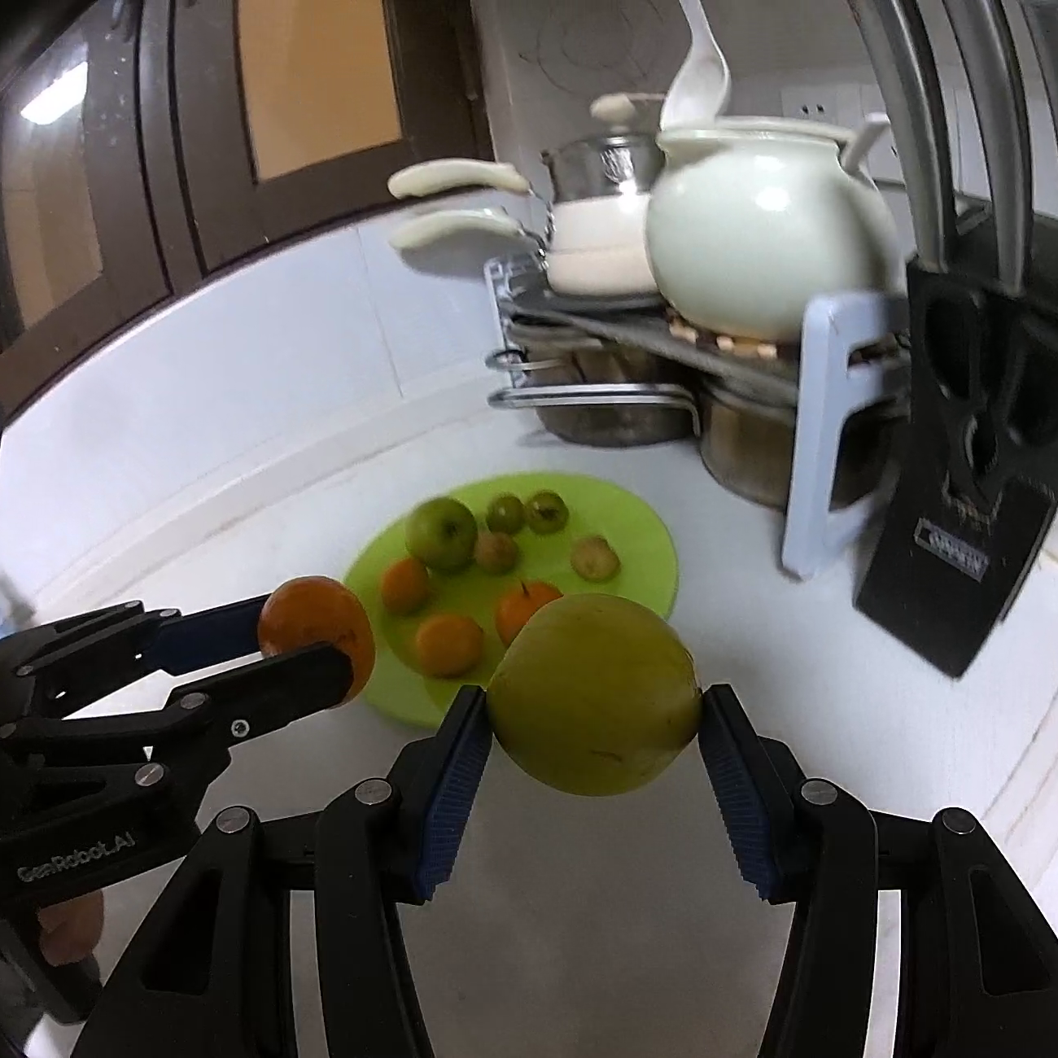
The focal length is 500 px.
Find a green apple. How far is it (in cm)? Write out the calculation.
Pixel: (440, 526)
Opposite edges: (432, 569), (448, 497)
Size in pixels = √((448 − 432)² + (569 − 497)²) = 74 px
Physical size ≈ 4.7 cm
Depth = focal length × physical size ÷ size in pixels = 500 × 4.7 ÷ 74 = 31.8 cm
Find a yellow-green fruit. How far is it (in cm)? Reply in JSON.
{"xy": [594, 696], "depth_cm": 9.9}
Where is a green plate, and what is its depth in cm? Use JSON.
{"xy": [603, 509], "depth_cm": 35.0}
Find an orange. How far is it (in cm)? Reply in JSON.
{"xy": [304, 611], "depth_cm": 13.4}
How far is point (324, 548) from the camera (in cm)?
38.7
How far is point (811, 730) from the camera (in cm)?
21.9
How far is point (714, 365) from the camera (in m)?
0.258
